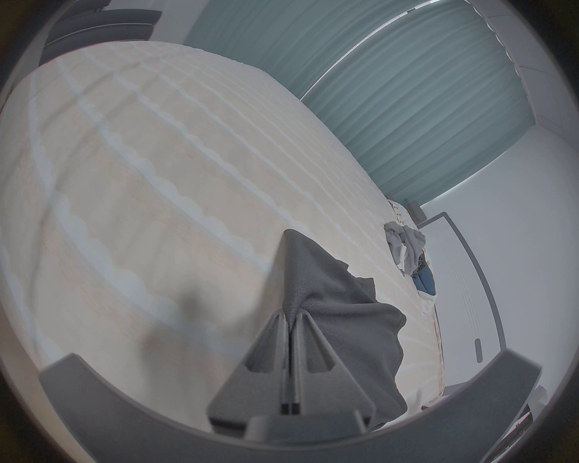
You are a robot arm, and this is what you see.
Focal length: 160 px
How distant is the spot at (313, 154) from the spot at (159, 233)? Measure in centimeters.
40.7 cm
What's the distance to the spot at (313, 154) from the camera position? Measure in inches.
15.8 in
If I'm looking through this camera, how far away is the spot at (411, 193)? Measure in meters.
1.439 m
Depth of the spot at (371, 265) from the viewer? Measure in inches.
12.6 in
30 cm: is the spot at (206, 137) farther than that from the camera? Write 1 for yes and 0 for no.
0
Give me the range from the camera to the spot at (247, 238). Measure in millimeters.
148 mm
